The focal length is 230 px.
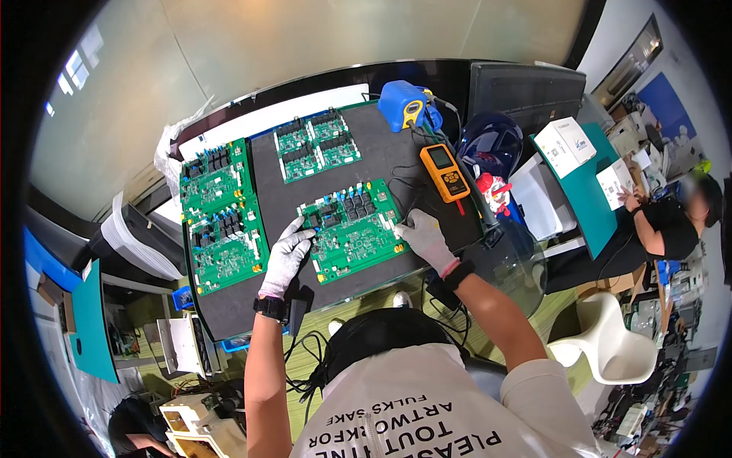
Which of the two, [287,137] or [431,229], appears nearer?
[431,229]

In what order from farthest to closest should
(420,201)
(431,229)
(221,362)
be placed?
1. (221,362)
2. (420,201)
3. (431,229)

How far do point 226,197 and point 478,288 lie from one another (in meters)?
0.545

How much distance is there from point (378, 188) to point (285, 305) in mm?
311

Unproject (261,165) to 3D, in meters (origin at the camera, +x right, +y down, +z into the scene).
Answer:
(-0.298, -0.163, 0.503)

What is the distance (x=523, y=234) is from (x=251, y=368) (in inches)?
47.56

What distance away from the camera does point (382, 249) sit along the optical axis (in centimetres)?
47.0

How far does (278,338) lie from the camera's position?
33.0 centimetres

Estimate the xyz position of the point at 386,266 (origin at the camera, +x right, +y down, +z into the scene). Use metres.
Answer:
(0.008, 0.069, 0.464)

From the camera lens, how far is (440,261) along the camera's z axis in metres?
0.382

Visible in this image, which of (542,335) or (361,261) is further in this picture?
(542,335)

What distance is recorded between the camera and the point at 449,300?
39.3cm

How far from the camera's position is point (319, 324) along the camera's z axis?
3.813 ft

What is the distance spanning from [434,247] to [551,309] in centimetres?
148.7

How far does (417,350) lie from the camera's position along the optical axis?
0.343 meters

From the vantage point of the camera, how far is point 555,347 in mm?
1163

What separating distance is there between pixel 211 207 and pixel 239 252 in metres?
0.139

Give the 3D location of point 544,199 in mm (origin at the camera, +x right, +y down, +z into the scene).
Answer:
(836, -171, 994)

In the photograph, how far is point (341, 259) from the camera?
0.453m

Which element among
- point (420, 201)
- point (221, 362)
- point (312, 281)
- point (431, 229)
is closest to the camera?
point (431, 229)

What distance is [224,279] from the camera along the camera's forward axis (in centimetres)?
40.8

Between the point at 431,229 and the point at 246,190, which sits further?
the point at 246,190

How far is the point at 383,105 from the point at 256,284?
0.529 meters
